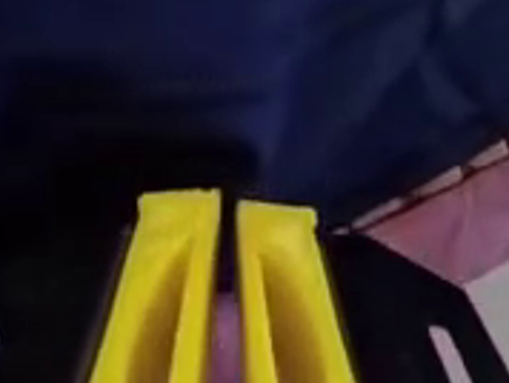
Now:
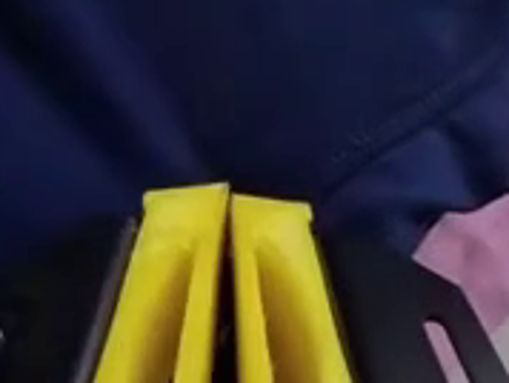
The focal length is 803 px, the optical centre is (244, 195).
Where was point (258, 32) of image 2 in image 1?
out of view
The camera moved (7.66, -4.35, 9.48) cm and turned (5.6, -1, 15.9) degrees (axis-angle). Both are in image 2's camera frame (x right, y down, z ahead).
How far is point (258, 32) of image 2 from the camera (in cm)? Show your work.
Match in image 1: out of view, so can't triangulate
Depth ~ 24.8 cm
